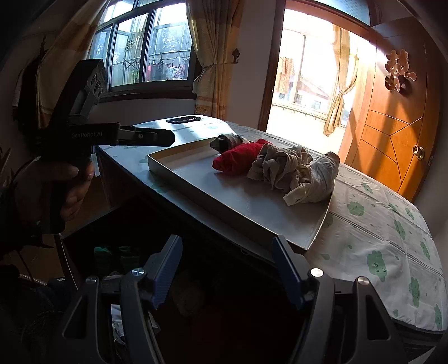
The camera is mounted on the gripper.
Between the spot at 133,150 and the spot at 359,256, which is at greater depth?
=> The spot at 133,150
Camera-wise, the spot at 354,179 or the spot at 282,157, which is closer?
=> The spot at 282,157
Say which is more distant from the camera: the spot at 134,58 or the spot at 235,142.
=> The spot at 134,58
